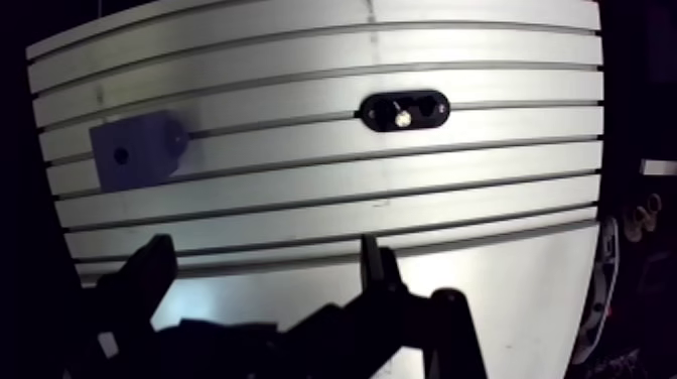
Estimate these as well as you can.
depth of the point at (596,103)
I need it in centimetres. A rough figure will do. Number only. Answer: 44
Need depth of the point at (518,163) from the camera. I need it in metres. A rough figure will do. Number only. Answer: 0.46
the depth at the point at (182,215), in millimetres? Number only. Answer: 472
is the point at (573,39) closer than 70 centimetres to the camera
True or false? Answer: true
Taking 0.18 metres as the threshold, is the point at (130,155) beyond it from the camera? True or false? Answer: true
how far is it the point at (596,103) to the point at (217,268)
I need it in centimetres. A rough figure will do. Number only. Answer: 58
